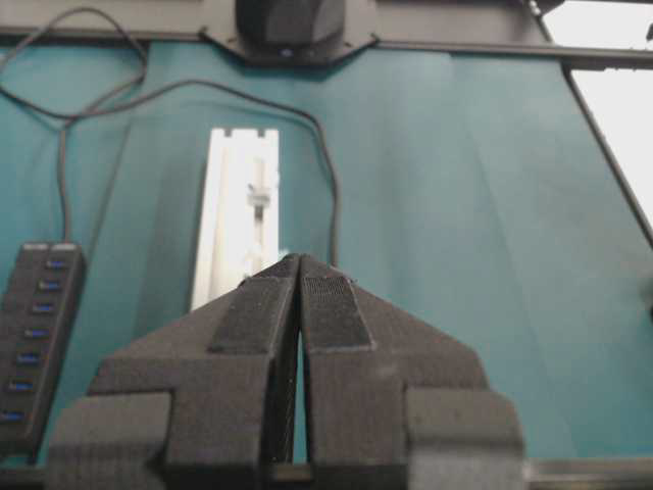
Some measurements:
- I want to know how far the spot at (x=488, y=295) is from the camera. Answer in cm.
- Its depth is about 50.6 cm.
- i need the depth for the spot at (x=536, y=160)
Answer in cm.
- 62.9 cm from the camera.
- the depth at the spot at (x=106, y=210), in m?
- The camera is 0.549 m from the spot at (x=106, y=210).
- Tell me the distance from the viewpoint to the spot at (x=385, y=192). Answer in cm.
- It's 58.4 cm away.
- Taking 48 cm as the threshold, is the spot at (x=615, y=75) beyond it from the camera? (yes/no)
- yes
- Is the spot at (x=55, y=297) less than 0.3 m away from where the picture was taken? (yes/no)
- no
